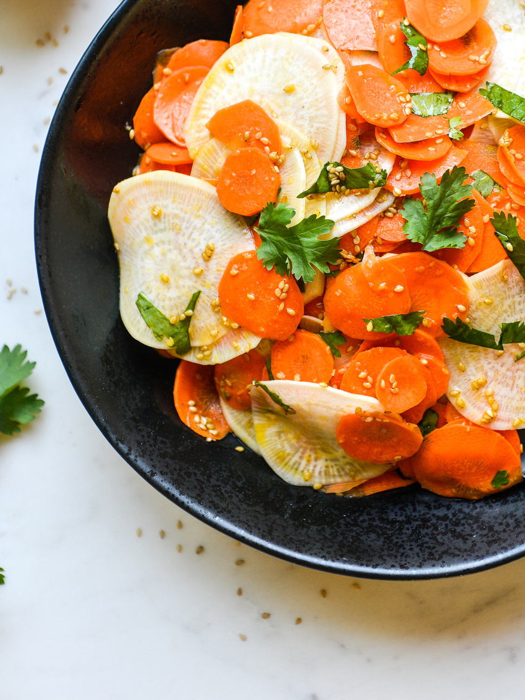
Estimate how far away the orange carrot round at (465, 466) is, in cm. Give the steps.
Opposite edges: (408, 459), (521, 471)
True span ≈ 3.9 cm
Span in the image = √((521 − 408)² + (471 − 459)²) = 114 px
Focal length ≈ 2160 px
Depth = focal length × true span / span in the image = 2160 × 3.9 / 114 = 73.9 cm
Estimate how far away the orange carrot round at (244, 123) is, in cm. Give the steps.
Opposite edges: (207, 127), (277, 127)
True span ≈ 2.4 cm
Span in the image = 277 − 207 = 70 px
Depth = focal length × true span / span in the image = 2160 × 2.4 / 70 = 74.1 cm
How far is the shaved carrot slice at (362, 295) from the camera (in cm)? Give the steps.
Opposite edges: (323, 301), (411, 301)
True span ≈ 3.0 cm
Span in the image = 411 − 323 = 88 px
Depth = focal length × true span / span in the image = 2160 × 3.0 / 88 = 73.6 cm
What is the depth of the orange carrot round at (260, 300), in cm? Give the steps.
Opposite edges: (223, 273), (300, 318)
True span ≈ 3.1 cm
Span in the image = √((300 − 223)² + (318 − 273)²) = 89 px
Depth = focal length × true span / span in the image = 2160 × 3.1 / 89 = 75.2 cm
